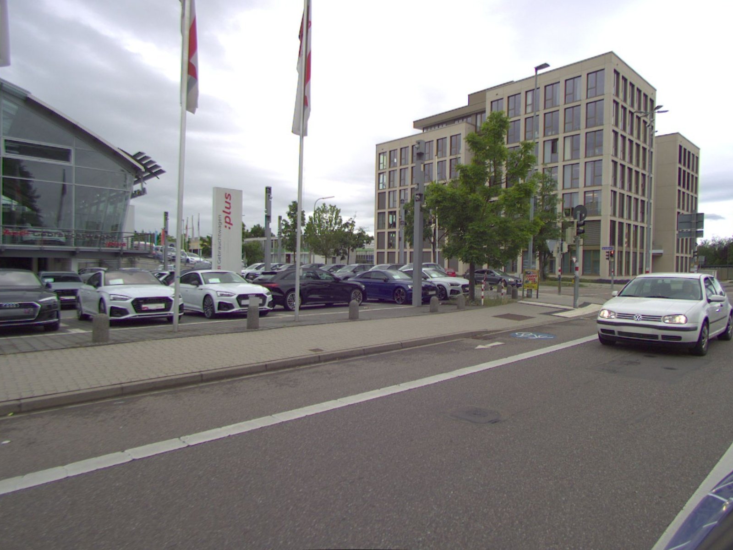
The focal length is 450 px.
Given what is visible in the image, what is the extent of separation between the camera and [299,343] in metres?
8.37

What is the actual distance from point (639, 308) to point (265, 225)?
64.6 feet

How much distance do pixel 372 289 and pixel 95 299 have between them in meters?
10.7

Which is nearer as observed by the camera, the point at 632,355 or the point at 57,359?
the point at 57,359

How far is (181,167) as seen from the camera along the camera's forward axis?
30.8 feet

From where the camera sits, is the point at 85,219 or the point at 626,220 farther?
the point at 626,220

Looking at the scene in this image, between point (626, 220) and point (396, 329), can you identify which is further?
point (626, 220)

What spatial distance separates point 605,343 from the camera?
366 inches

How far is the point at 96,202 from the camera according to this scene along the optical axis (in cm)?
3117

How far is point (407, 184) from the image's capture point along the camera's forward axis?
77772mm

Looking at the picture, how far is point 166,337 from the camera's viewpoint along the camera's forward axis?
8471mm

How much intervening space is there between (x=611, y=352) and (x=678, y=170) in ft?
268

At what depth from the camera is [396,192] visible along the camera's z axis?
79798 millimetres

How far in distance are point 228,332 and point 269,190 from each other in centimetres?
1680

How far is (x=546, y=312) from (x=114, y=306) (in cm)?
1251

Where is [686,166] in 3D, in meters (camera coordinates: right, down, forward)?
(53.01, -17.30, 76.29)

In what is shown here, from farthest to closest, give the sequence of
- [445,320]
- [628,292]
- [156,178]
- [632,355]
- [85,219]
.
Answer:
[85,219] > [156,178] > [445,320] > [628,292] > [632,355]

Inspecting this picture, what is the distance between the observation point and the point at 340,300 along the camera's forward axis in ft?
55.1

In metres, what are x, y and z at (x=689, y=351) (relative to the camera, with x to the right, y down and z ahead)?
(5.83, 1.34, 8.36)

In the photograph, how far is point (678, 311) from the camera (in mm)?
8086

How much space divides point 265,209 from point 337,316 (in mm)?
13703

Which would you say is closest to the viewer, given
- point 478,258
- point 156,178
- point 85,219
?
point 478,258

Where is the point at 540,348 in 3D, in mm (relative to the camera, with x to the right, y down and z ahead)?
(3282, 1337, 8692)
